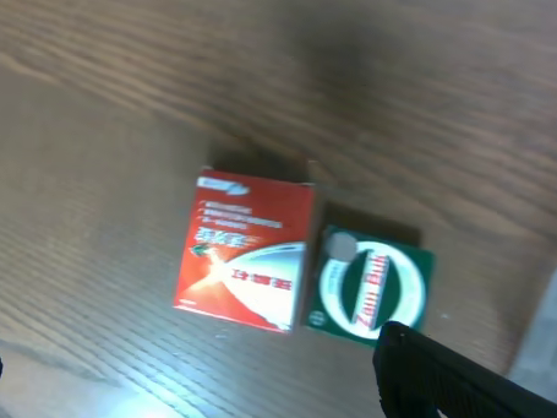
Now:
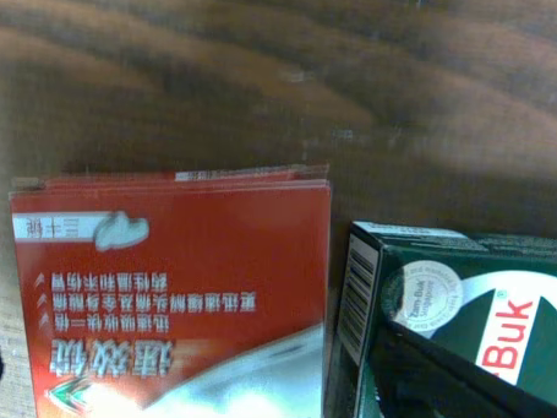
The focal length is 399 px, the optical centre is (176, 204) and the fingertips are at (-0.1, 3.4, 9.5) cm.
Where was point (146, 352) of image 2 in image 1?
[234, 237]
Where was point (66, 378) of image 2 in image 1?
[200, 242]
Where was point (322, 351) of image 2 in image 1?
[301, 253]
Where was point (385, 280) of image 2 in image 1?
[328, 238]
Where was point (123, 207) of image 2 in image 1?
[240, 181]
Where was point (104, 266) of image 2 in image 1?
[228, 201]
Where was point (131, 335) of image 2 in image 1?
[231, 229]
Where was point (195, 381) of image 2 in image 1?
[251, 253]
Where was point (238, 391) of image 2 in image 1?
[266, 261]
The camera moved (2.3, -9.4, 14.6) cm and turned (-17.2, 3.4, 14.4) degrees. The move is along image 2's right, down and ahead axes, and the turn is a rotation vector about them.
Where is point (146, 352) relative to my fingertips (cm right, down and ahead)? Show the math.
In image 1: (234, 237)
Lens distortion: small
Corrected for the turn = (234, 237) rotated by (17.2, -3.4, -14.4) degrees = (202, 104)
Disparity in y = 104 - 352 = -248 px
Pixels from centre = 104 - 204 = -100 px
Depth = (focal length * move down - pixels from centre * move ahead) / disparity = (399 * (-9.4) - (-100) * 14.6) / (-248) = (-3750.6 - (-1460)) / (-248) = -2290.6 / (-248) = 9.2 cm
Right of the camera = (x - centre x) * depth / focal length = (146 - 176) * 9.2 / 399 = -0.7 cm
Down from the camera = (y - centre y) * depth / focal length = (352 - 204) * 9.2 / 399 = 3.4 cm
Offset = (right, down, depth) - fingertips = (-0.7, 3.4, 9.2) - (-0.1, 3.4, 9.5) = (-0.6, 0.0, -0.3) cm
Would closing now pinch that exact spot? yes
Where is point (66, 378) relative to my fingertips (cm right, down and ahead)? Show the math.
In image 1: (200, 242)
Lens distortion: small
Corrected for the turn = (200, 242) rotated by (17.2, -3.4, -14.4) degrees = (170, 118)
Disparity in y = 118 - 378 = -260 px
Pixels from centre = 118 - 204 = -86 px
Depth = (focal length * move down - pixels from centre * move ahead) / disparity = (399 * (-9.4) - (-86) * 14.6) / (-260) = (-3750.6 - (-1255.6)) / (-260) = -2495 / (-260) = 9.6 cm
Right of the camera = (x - centre x) * depth / focal length = (66 - 176) * 9.6 / 399 = -2.6 cm
Down from the camera = (y - centre y) * depth / focal length = (378 - 204) * 9.6 / 399 = 4.2 cm
Offset = (right, down, depth) - fingertips = (-2.6, 4.2, 9.6) - (-0.1, 3.4, 9.5) = (-2.5, 0.8, 0.1) cm
Would closing now pinch that exact spot? maybe
